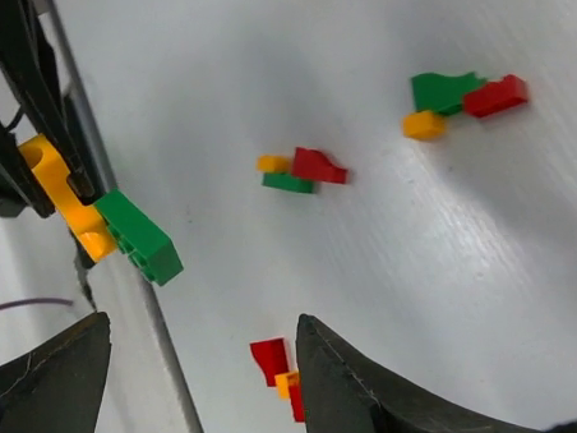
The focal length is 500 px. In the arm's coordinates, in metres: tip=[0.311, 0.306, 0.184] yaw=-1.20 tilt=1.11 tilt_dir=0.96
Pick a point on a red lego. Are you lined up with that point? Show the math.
Red lego: pixel (506, 93)
Going straight down, the gripper lands at: (453, 290)
Error right in the picture ≈ 0.030 m
Error up in the picture ≈ 0.093 m
Picture right, in the arm's axes = (cos(yaw), sin(yaw)) = (cos(-1.20), sin(-1.20)) = (0.362, -0.932)
Picture up, in the arm's axes = (-sin(yaw), cos(yaw)) = (0.932, 0.362)
Move = error right × picture right + error up × picture up = 0.030 × (0.362, -0.932) + 0.093 × (0.932, 0.362) = (0.098, 0.006) m
Target = tip + move = (0.311, 0.306) + (0.098, 0.006) = (0.409, 0.312) m
Length of the move = √(0.098² + 0.006²) = 0.098 m
Lined up (within 0.02 m)? 0.098 ≥ 0.02, so no
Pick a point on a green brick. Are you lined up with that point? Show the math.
Green brick: pixel (142, 240)
Going straight down, the gripper lands at: (453, 290)
Error right in the picture ≈ -0.010 m
Error up in the picture ≈ 0.025 m
Picture right, in the arm's axes = (cos(yaw), sin(yaw)) = (cos(-1.20), sin(-1.20)) = (0.362, -0.932)
Picture up, in the arm's axes = (-sin(yaw), cos(yaw)) = (0.932, 0.362)
Move = error right × picture right + error up × picture up = -0.010 × (0.362, -0.932) + 0.025 × (0.932, 0.362) = (0.020, 0.018) m
Target = tip + move = (0.311, 0.306) + (0.020, 0.018) = (0.331, 0.324) m
Length of the move = √(0.020² + 0.018²) = 0.027 m
Lined up (within 0.02 m)? 0.027 ≥ 0.02, so no
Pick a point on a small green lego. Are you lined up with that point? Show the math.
Small green lego: pixel (437, 92)
Going straight down, the gripper lands at: (453, 290)
Error right in the picture ≈ -0.002 m
Error up in the picture ≈ 0.100 m
Picture right, in the arm's axes = (cos(yaw), sin(yaw)) = (cos(-1.20), sin(-1.20)) = (0.362, -0.932)
Picture up, in the arm's axes = (-sin(yaw), cos(yaw)) = (0.932, 0.362)
Move = error right × picture right + error up × picture up = -0.002 × (0.362, -0.932) + 0.100 × (0.932, 0.362) = (0.092, 0.038) m
Target = tip + move = (0.311, 0.306) + (0.092, 0.038) = (0.403, 0.344) m
Length of the move = √(0.092² + 0.038²) = 0.100 m
Lined up (within 0.02 m)? 0.100 ≥ 0.02, so no
